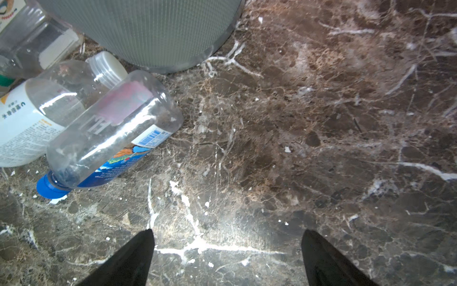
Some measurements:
Query: If the gripper's shell got scuffed by the blue-labelled bottle seen at (135, 116), which side, left or right in the camera's view, would the scuff most likely be on?
Result: Left.
Query: If the white-capped bottle seen at (40, 107) is struck on the side facing away from the blue-labelled bottle seen at (135, 116), which way does it get knocked from the camera's view, left or right?
Result: Right.
Query: Were the wrist camera rolled upside down about its lens axis, would the white cap seen at (110, 73) show up to the right or left of the white-capped bottle seen at (40, 107)?
Result: Left.
Query: Treating the image as a 2D array with row 0 at the bottom, is the white cap seen at (110, 73) in a higher-numbered row than the blue-labelled bottle seen at (135, 116)?
Result: Yes.
